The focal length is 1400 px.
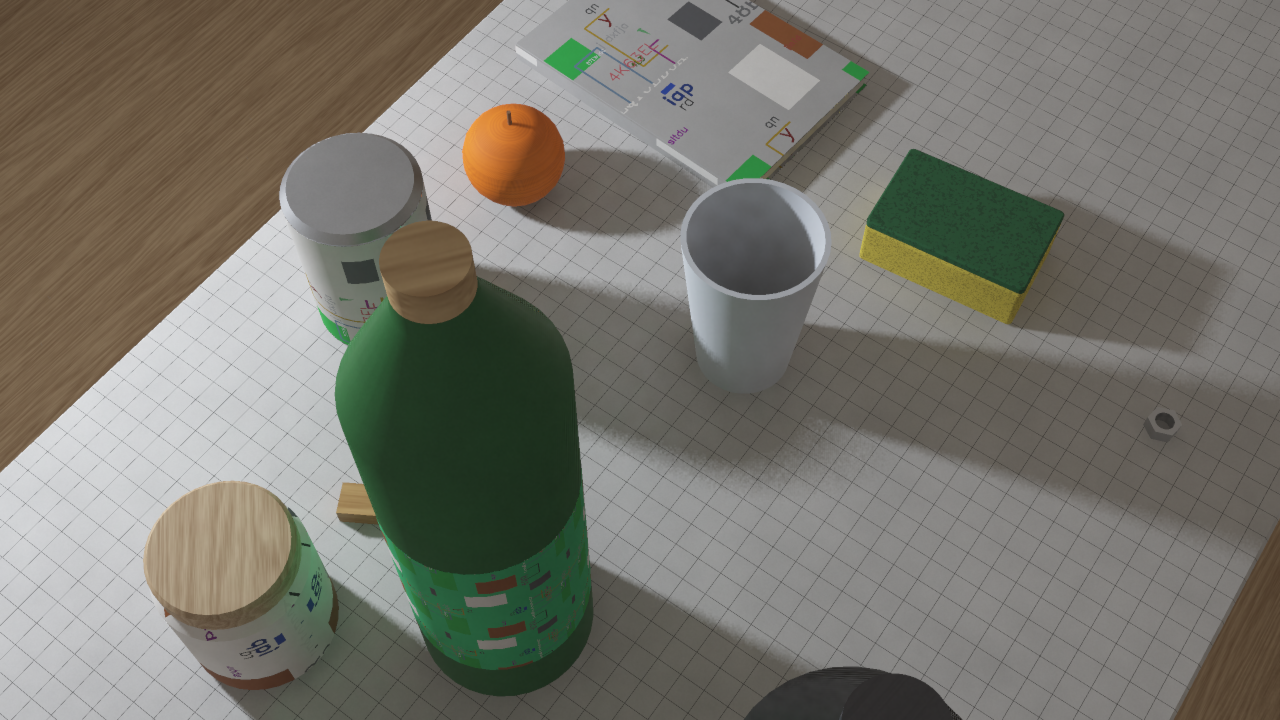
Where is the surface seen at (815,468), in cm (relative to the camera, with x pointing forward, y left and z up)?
(75.7, -9.5, -5.9)

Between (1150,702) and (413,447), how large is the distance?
412 mm

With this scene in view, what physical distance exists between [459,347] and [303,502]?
316mm

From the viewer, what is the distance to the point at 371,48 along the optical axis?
2038 mm

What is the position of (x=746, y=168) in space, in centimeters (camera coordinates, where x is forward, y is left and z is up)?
(84.9, -6.5, 11.6)

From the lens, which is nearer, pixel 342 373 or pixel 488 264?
pixel 342 373

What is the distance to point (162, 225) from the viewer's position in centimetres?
187.2

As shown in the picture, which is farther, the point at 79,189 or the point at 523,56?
the point at 79,189

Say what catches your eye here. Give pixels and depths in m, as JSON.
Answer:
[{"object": "book", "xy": [697, 79], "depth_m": 0.887}, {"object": "can", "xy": [350, 220], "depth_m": 0.708}]

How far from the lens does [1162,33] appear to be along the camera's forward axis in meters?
0.923

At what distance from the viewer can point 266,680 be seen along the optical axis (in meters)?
0.679

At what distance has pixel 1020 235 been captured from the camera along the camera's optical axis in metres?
0.791

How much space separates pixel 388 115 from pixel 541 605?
0.401 metres

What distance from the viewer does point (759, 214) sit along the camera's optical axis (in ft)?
2.418

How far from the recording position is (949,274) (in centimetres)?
79.5

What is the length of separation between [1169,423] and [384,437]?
472 mm

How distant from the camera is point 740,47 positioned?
90.1cm

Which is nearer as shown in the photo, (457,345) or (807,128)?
(457,345)
